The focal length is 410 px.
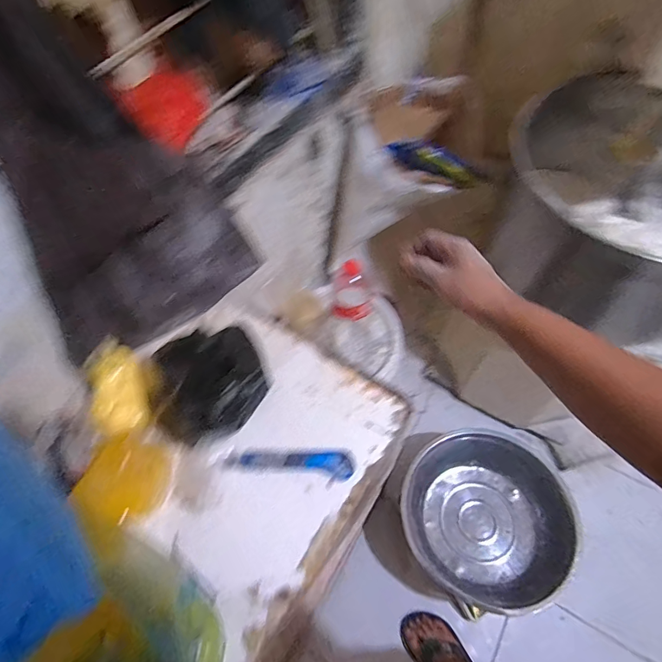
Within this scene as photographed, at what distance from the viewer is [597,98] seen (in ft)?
2.507

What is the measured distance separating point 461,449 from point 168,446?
835mm

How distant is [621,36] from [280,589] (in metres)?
0.924

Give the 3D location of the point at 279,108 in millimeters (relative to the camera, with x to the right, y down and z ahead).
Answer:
(-95, -415, 745)

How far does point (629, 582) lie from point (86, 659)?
3.988 ft

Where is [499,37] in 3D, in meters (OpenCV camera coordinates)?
(0.582, -1.015, 1.373)

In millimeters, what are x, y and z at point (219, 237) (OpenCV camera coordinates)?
(-194, -164, 705)

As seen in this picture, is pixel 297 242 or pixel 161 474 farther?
pixel 297 242

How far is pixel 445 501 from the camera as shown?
1.077 metres

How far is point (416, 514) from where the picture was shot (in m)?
1.042

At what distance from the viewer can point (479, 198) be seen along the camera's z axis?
0.877 meters

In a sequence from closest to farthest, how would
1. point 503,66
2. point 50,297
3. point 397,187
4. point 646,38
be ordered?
point 50,297 < point 646,38 < point 397,187 < point 503,66

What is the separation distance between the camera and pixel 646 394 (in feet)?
1.055

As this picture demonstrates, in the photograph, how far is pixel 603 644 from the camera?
3.421 ft

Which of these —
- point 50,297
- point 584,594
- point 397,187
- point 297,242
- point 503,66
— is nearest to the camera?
point 50,297

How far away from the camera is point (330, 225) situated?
106.5cm

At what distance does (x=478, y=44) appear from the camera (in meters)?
1.439

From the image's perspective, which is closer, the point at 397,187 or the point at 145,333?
the point at 145,333

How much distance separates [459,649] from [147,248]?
1.139 m

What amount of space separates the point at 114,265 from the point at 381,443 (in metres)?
0.425

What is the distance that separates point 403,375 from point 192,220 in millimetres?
876

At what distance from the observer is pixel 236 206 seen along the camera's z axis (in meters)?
0.723

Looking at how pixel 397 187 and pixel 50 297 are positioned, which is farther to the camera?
pixel 397 187
